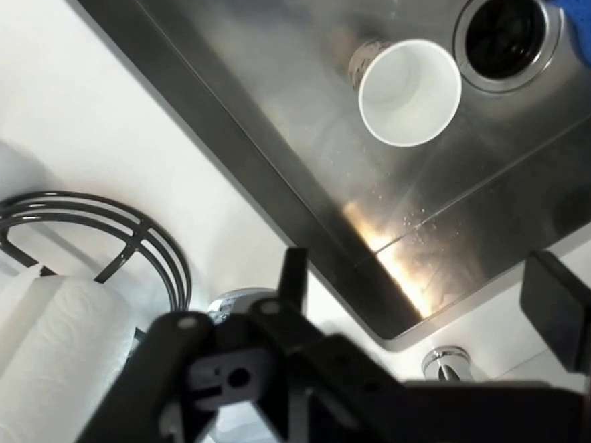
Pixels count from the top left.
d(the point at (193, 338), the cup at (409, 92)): 43 cm
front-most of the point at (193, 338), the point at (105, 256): The point at (193, 338)
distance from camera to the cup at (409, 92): 48 cm
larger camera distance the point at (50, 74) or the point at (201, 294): The point at (201, 294)
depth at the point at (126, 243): 35 cm
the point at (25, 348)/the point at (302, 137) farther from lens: The point at (302, 137)
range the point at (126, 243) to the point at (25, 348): 9 cm
